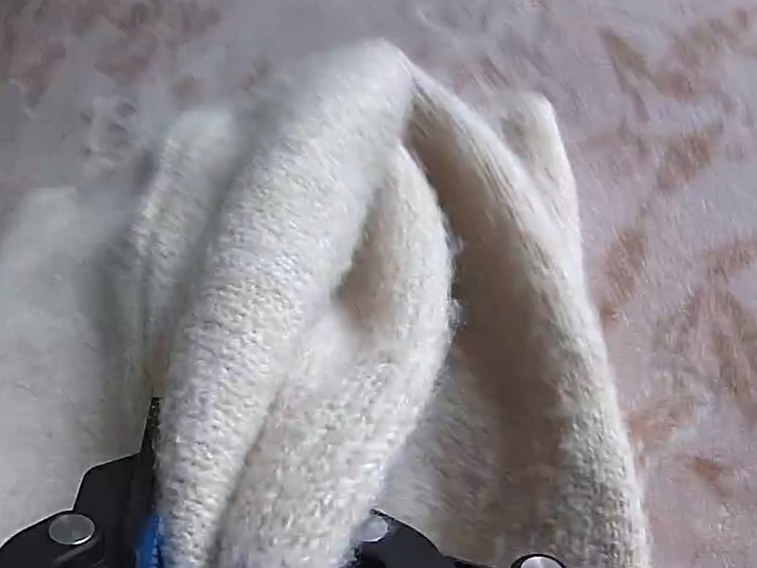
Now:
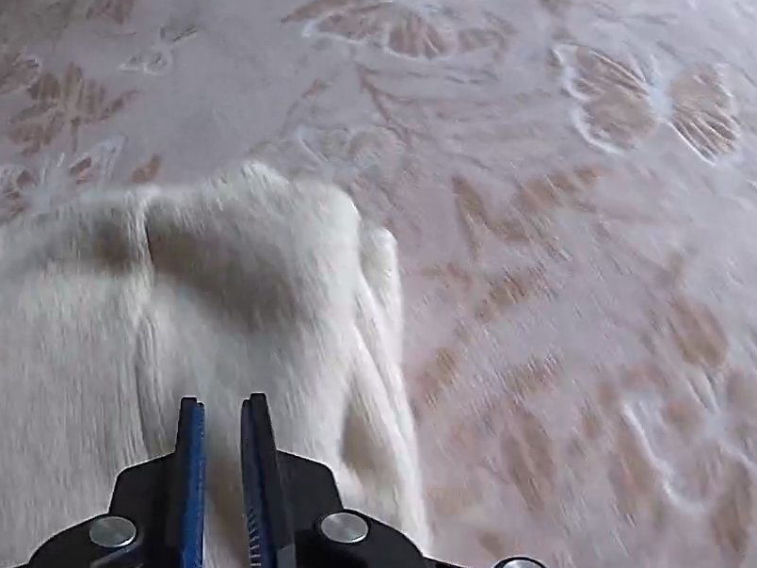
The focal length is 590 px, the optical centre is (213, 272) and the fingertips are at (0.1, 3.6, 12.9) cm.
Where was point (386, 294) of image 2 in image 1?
[556, 171]
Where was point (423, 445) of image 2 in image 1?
[617, 352]
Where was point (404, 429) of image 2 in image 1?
[591, 334]
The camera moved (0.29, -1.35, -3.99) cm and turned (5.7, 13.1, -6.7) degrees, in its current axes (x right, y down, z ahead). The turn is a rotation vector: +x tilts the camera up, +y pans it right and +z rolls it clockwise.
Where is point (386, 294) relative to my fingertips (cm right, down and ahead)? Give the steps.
Match in image 1: (556, 171)
Lens distortion: too large to triangulate
Depth by eye ≈ 21.8 cm
Right of the camera ≈ 6.6 cm
Down from the camera ≈ 0.8 cm
Offset = (right, down, depth) − fingertips = (6.6, 0.8, 21.8) − (0.1, 3.6, 12.9) = (6.5, -2.8, 8.9) cm
Between the fingers? no
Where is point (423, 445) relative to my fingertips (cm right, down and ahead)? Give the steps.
Match in image 1: (617, 352)
Lens distortion: too large to triangulate
Depth by eye ≈ 20.0 cm
Right of the camera ≈ 7.7 cm
Down from the camera ≈ 6.3 cm
Offset = (right, down, depth) − fingertips = (7.7, 6.3, 20.0) − (0.1, 3.6, 12.9) = (7.6, 2.7, 7.1) cm
Between the fingers? no
